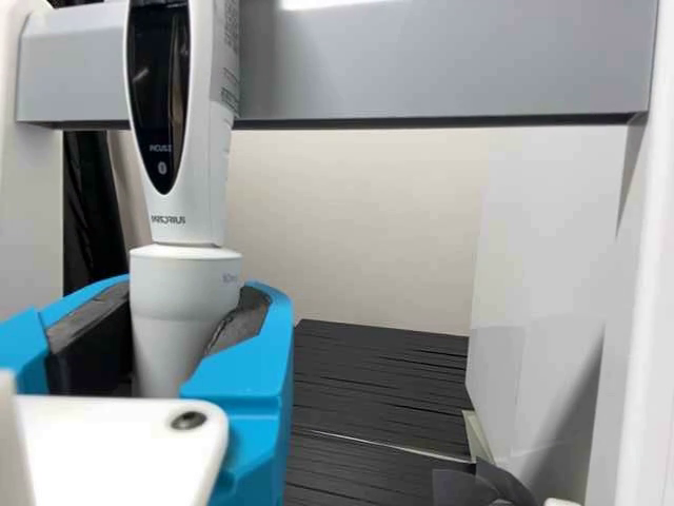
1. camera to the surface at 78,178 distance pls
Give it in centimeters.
102.5
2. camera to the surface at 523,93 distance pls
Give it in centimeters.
14.2
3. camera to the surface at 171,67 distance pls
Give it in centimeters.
10.5
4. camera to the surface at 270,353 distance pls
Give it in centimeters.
8.9
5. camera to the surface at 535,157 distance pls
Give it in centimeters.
31.4
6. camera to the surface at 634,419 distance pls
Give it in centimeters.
13.1
